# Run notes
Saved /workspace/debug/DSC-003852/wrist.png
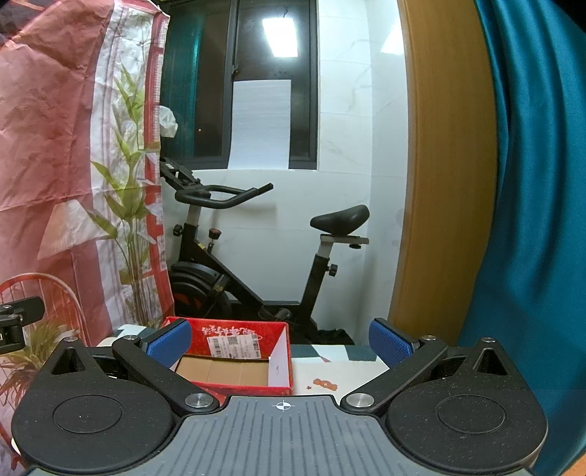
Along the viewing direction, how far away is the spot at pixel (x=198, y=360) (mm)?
652 millimetres
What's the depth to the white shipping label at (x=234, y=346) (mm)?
651 millimetres
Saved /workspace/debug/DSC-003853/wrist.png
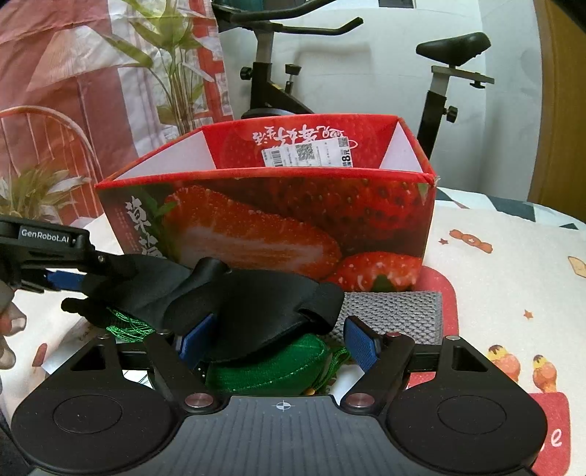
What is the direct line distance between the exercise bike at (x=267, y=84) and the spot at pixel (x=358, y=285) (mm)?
852 millimetres
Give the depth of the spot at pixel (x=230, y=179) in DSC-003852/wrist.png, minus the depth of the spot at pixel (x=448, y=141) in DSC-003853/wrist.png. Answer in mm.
454 millimetres
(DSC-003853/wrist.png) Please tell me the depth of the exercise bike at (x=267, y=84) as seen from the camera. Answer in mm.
794 millimetres
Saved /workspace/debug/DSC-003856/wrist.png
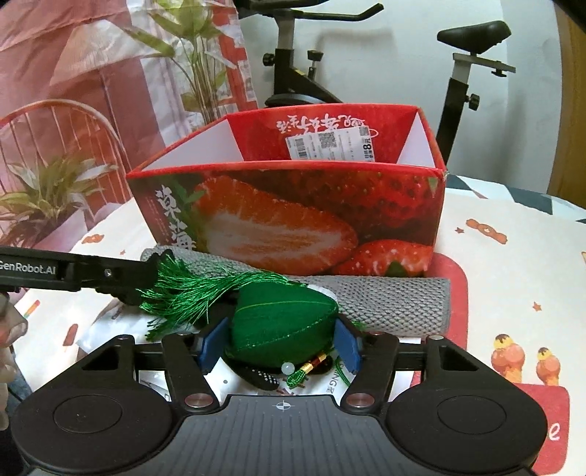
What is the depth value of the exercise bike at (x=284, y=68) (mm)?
774 millimetres
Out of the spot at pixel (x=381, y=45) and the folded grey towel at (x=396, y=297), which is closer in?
the folded grey towel at (x=396, y=297)
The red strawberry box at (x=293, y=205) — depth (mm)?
199 millimetres
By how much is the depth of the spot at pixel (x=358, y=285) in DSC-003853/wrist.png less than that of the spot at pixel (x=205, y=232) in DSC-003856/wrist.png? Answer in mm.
61 millimetres
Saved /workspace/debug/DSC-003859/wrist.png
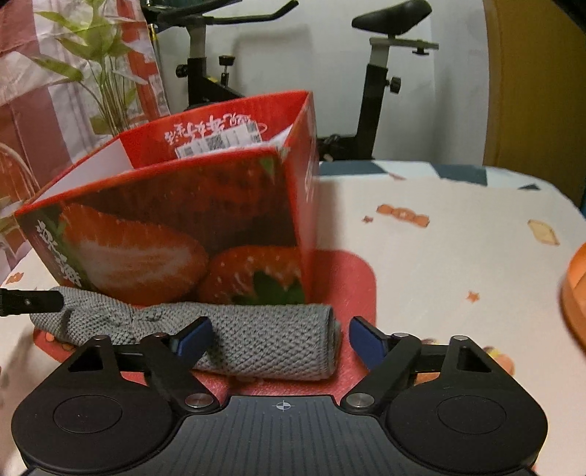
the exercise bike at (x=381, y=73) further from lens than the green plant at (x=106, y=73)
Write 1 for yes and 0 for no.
1
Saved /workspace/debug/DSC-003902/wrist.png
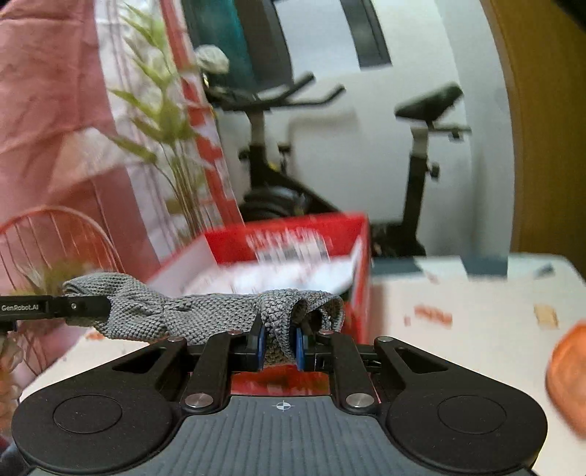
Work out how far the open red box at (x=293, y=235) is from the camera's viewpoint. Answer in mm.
443 millimetres
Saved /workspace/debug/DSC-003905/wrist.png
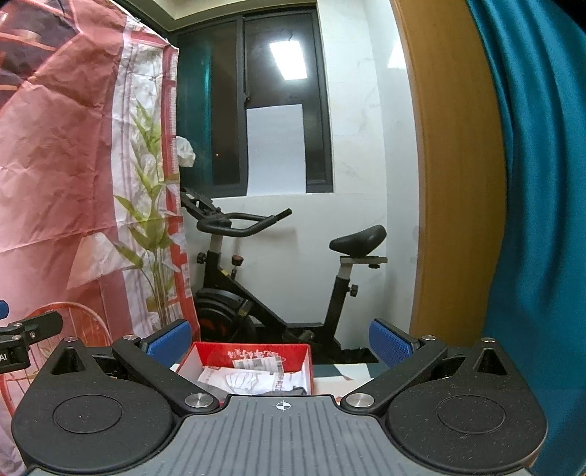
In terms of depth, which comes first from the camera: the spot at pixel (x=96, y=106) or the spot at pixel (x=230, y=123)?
the spot at pixel (x=96, y=106)
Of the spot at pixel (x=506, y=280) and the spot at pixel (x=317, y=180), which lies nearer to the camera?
the spot at pixel (x=506, y=280)
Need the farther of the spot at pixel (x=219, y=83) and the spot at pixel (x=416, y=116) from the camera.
the spot at pixel (x=219, y=83)
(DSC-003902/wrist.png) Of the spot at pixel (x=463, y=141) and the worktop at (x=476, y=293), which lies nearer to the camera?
the worktop at (x=476, y=293)
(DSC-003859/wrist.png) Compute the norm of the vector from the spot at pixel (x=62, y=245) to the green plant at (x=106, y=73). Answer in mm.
594 millimetres
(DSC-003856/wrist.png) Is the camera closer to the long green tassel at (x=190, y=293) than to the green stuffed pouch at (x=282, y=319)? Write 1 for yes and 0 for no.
0
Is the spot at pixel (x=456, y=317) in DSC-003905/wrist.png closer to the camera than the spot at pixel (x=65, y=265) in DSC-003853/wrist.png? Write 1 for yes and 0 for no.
0
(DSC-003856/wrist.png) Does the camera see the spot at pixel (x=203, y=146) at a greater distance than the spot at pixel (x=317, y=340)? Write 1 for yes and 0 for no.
1
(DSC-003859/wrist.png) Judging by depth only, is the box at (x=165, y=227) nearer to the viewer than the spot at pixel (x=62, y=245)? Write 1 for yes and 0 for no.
1
